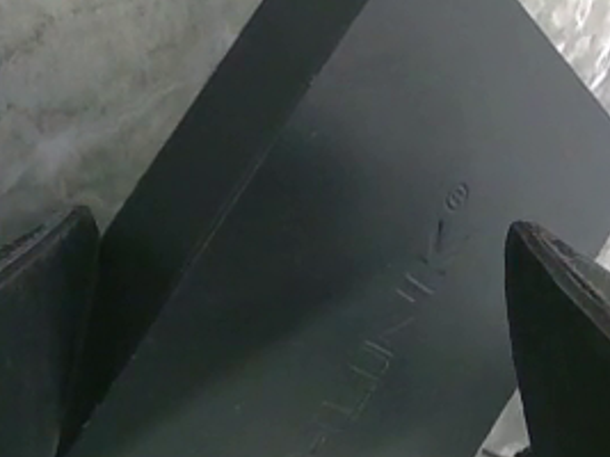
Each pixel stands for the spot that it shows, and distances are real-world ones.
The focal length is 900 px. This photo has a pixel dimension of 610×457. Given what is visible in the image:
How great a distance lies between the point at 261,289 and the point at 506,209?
0.057 m

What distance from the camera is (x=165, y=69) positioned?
0.152 m

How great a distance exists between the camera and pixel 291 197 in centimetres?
14.4

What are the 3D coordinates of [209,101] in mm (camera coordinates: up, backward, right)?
(22, -153, -16)

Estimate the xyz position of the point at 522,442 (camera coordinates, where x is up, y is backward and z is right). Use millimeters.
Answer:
(-60, -260, 62)

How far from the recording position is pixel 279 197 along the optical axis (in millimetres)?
143

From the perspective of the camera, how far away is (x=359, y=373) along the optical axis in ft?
0.556

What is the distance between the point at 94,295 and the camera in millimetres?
150

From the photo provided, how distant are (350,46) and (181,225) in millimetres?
39

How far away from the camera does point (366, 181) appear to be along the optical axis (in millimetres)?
152

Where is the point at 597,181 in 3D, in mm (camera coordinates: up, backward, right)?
(10, -191, 63)

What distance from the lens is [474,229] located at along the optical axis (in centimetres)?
17.3

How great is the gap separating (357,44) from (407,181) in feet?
0.095

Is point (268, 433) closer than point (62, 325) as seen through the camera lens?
No

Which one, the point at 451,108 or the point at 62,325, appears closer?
the point at 62,325

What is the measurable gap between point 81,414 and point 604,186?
0.119 metres

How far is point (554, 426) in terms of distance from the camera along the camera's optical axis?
118 mm

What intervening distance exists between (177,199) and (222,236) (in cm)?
1.3

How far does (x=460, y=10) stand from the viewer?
150mm

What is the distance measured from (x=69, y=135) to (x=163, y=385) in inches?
1.69
